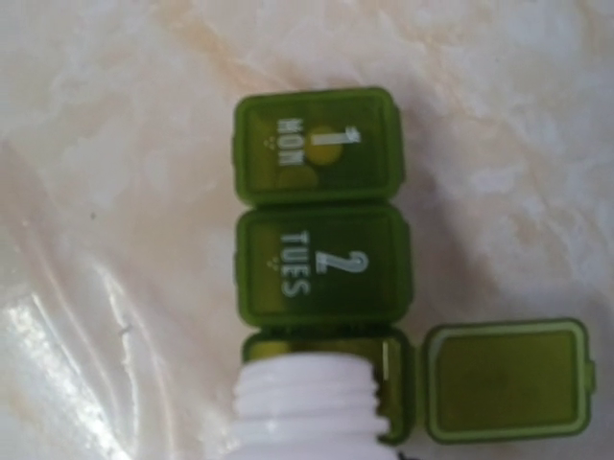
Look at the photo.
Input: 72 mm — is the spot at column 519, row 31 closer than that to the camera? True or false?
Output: False
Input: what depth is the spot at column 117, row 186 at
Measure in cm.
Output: 14.6 cm or so.
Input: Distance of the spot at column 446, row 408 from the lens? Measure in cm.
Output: It's about 11.0 cm away.
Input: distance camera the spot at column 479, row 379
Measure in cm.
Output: It's about 11.0 cm away.
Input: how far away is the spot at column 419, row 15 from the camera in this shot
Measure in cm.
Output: That's 14.5 cm.
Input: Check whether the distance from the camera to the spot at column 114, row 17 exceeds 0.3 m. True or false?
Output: False
